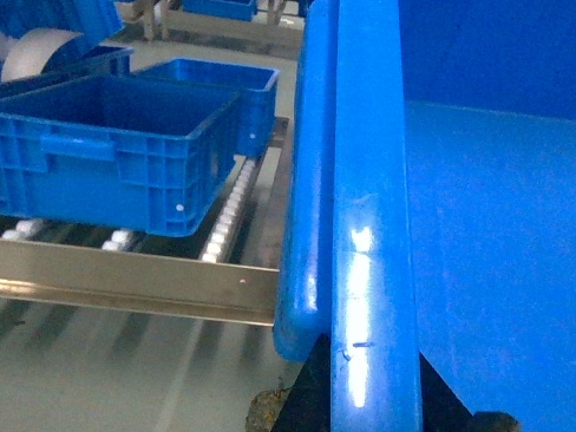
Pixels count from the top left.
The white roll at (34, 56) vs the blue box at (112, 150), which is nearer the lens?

The blue box

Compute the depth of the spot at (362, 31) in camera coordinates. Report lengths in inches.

4.6 inches

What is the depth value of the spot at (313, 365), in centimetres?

7.8 centimetres

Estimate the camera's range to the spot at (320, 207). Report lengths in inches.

4.0 inches

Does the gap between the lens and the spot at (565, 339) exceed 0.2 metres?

Yes

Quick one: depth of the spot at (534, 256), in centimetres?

26.3 centimetres

